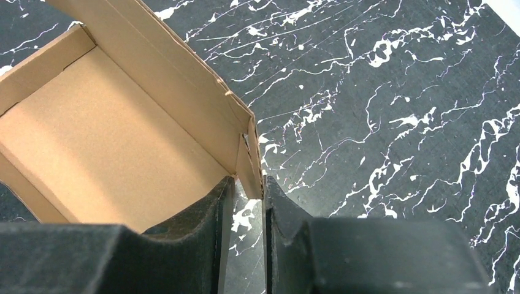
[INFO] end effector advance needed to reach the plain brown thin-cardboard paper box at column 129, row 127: 0.097 metres
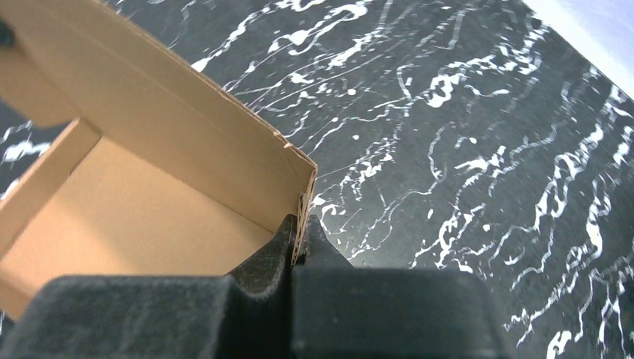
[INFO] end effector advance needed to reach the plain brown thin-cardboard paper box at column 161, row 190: 0.089 metres
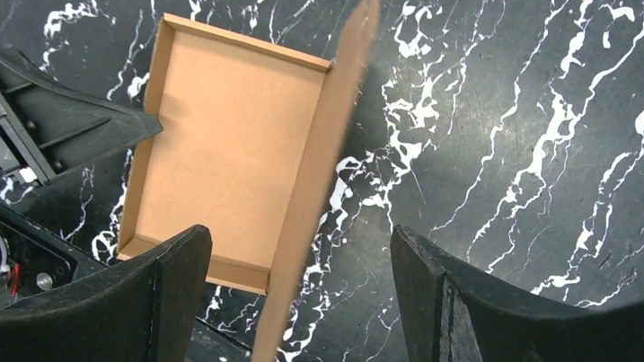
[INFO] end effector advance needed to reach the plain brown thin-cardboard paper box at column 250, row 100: 0.178 metres
